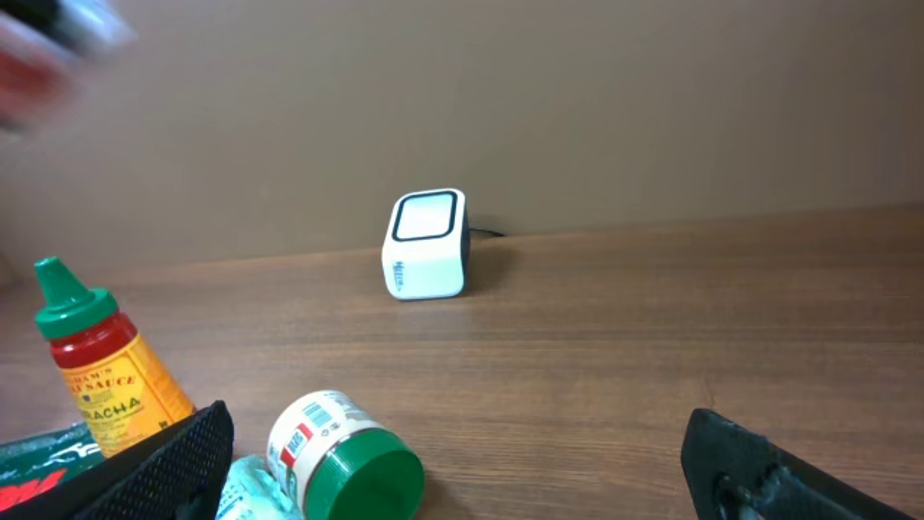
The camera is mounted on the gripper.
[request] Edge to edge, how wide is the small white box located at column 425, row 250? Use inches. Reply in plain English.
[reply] The width across the small white box located at column 425, row 250 works out to 3.6 inches.
